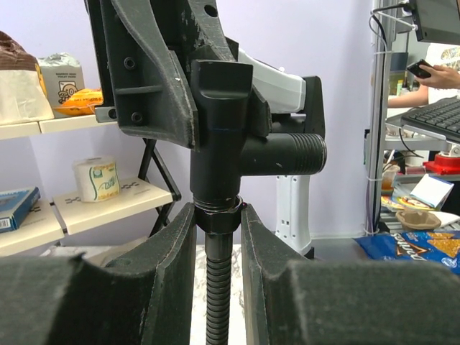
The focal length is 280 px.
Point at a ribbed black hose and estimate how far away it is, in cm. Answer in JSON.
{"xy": [219, 269], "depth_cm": 15.1}
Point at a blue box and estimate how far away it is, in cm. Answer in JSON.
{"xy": [16, 203], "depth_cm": 61.1}
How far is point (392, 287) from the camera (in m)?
0.033
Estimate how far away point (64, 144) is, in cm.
87.7
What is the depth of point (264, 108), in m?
0.119
